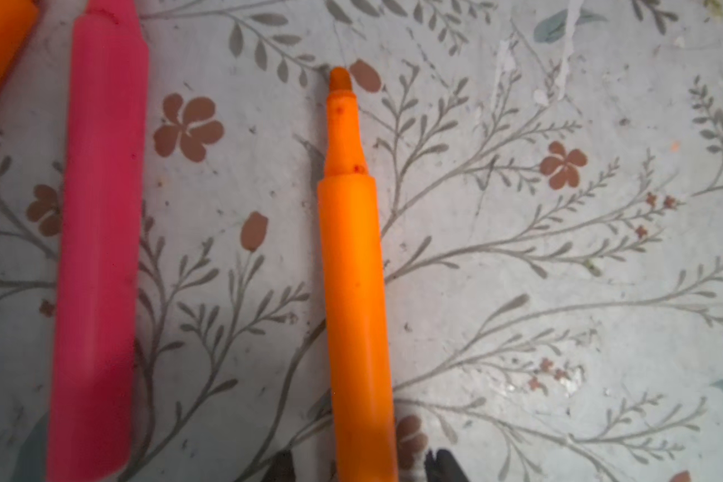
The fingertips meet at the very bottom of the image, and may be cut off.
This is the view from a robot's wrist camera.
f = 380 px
Q: Lining up with the pink pen @ [110, 52] — what's the left/right and up/down move for the gripper? Use cm. Round it.
A: left by 5 centimeters; up by 9 centimeters
Q: tool tip to the orange pen @ [362, 400], in tool frame
Use cm. Round it.
A: right by 0 centimeters; up by 2 centimeters; forward by 0 centimeters
Q: How far forward, along the gripper's axis, is the pink pen @ [110, 52] from the tips of the jaws? Use cm. Round it.
A: around 3 centimeters
